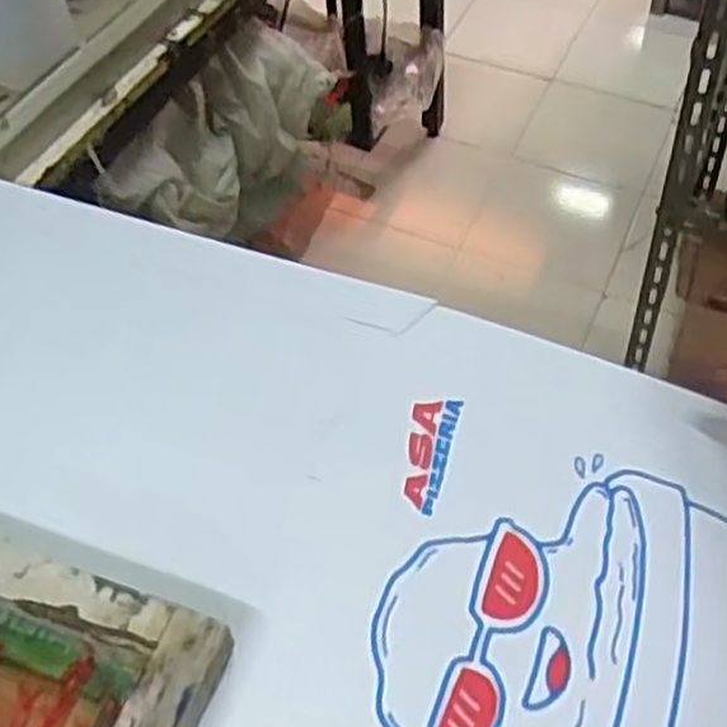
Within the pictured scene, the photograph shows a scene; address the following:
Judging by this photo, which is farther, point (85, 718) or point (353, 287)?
point (353, 287)

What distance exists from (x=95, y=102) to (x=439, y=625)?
0.655 metres

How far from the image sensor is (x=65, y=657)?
569 mm

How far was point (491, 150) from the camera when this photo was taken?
75.67 inches

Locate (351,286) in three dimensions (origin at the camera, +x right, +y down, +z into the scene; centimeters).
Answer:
(-0.9, -6.1, 70.7)

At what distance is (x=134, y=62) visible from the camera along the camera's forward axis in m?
0.970

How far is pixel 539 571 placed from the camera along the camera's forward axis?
58.6 centimetres

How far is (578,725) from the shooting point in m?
0.542

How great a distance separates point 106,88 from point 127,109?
3.0 cm

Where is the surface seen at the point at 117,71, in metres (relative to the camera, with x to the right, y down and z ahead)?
(-0.260, -0.310, 0.956)

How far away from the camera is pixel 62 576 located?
0.556m

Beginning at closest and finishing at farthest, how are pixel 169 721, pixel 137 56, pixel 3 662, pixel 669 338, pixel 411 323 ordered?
pixel 169 721
pixel 3 662
pixel 411 323
pixel 137 56
pixel 669 338

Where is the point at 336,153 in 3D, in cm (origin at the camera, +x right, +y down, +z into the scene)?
(-5.5, -42.5, 181.1)

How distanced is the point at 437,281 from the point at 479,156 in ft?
1.243

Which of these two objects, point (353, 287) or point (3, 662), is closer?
point (3, 662)

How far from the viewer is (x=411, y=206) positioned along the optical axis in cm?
182.3

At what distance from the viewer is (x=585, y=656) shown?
1.838 feet

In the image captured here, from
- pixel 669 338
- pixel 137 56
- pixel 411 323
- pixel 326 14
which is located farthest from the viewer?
pixel 326 14

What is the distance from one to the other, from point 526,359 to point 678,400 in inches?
4.43

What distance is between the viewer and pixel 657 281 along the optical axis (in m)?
1.301

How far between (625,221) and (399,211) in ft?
1.459

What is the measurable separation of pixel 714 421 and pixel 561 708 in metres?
0.233

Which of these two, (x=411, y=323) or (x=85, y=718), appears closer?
(x=85, y=718)
